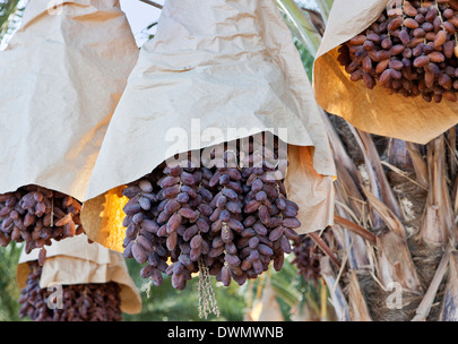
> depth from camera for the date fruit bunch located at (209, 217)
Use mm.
About 2041 mm
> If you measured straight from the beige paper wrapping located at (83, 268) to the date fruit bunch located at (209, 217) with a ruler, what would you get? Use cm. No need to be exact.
About 132 cm
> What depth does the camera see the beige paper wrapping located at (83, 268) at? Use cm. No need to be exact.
About 326 cm
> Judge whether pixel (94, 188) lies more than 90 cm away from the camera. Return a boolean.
True
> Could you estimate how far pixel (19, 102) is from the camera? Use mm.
About 2295 mm
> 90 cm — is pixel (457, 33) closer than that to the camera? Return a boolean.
False
